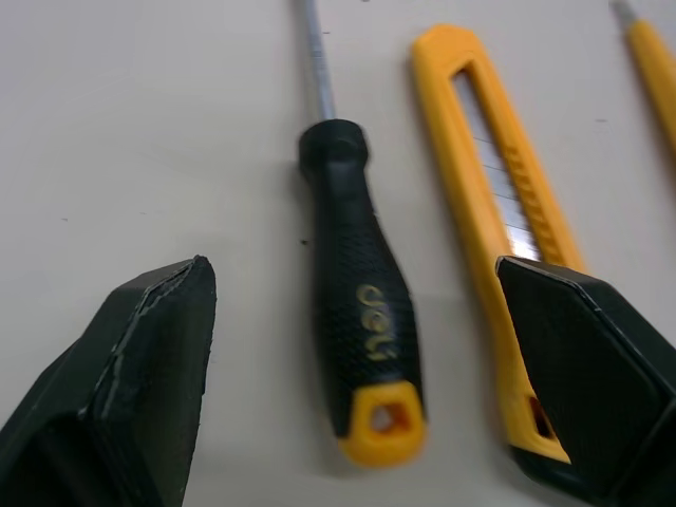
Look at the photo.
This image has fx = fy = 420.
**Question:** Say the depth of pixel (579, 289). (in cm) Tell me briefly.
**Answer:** Depth: 6.9cm.

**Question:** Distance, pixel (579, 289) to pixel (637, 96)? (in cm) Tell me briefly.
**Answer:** roughly 14.5cm

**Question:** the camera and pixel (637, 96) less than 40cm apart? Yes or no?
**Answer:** yes

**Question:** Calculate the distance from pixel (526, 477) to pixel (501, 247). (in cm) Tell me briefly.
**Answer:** Approximately 5.7cm.

